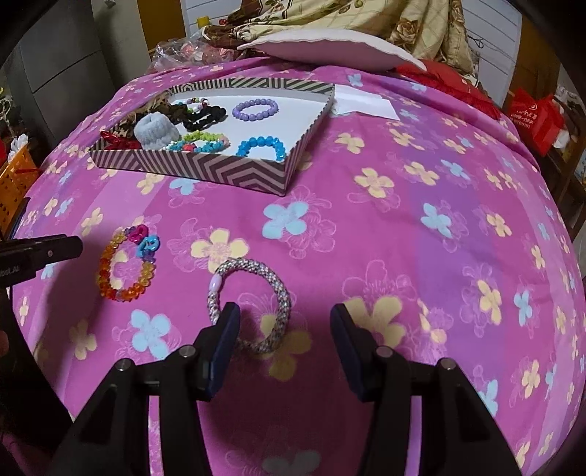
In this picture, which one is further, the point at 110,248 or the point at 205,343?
the point at 110,248

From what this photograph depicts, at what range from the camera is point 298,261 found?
0.156m

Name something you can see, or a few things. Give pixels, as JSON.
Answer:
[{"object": "floral quilt", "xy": [329, 18]}, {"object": "purple bead bracelet", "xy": [255, 108]}, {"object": "pale pillow", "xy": [329, 48]}, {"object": "blue bead bracelet", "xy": [261, 141]}]

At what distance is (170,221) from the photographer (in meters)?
0.182

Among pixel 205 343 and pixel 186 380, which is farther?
pixel 205 343

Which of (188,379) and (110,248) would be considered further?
(110,248)

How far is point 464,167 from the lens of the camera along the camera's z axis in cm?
21.9

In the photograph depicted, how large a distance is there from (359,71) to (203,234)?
0.473m

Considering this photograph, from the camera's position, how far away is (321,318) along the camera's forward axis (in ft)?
0.444

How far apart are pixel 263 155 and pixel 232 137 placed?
0.062 meters

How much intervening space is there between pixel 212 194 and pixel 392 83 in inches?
17.77

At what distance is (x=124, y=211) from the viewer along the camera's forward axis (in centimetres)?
19.6

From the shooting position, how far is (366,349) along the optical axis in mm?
79

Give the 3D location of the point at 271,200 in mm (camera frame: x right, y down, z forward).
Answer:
(-9, -42, 185)

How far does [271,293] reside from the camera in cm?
14.5

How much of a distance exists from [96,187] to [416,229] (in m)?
0.392

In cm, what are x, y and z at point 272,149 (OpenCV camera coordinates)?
(-1.1, -10.8, 22.4)

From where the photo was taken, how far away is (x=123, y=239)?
174mm
